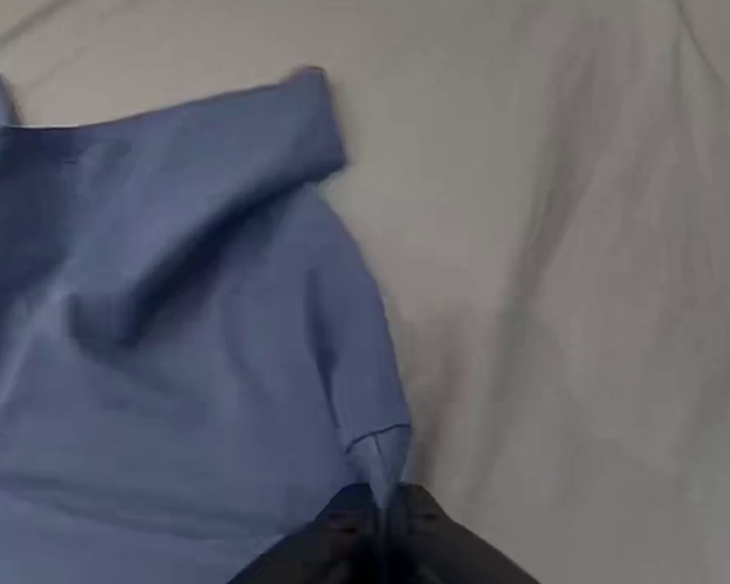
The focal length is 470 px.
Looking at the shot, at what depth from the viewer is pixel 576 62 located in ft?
0.688

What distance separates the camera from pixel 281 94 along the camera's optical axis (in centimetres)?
19.3

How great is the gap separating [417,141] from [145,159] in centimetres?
11.7

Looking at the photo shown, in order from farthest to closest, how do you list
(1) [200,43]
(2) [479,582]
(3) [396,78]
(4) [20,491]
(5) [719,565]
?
(1) [200,43] → (3) [396,78] → (4) [20,491] → (5) [719,565] → (2) [479,582]

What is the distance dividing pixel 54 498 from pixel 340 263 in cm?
14.3

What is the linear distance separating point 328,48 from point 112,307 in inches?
6.30

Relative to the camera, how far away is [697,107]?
196 mm

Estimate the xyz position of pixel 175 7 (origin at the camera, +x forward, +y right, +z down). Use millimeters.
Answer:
(252, -123, -183)

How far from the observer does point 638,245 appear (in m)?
0.160

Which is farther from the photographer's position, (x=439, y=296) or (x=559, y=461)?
(x=439, y=296)

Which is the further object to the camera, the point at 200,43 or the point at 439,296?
the point at 200,43

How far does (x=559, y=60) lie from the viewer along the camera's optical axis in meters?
0.210

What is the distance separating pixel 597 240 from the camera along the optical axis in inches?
6.34

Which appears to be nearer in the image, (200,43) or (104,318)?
(104,318)

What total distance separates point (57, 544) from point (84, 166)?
16.3cm

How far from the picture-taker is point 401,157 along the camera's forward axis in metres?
0.182

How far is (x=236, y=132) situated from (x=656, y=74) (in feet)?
0.724

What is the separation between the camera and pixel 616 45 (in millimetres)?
218

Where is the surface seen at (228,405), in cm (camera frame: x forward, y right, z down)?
(15.1, -4.6, 3.8)

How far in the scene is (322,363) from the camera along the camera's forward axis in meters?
0.149

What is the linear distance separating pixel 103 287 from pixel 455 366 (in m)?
0.131

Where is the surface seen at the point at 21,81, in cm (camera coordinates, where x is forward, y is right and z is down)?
(23.4, -22.5, -13.7)

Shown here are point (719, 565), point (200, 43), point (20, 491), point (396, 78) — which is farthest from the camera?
point (200, 43)
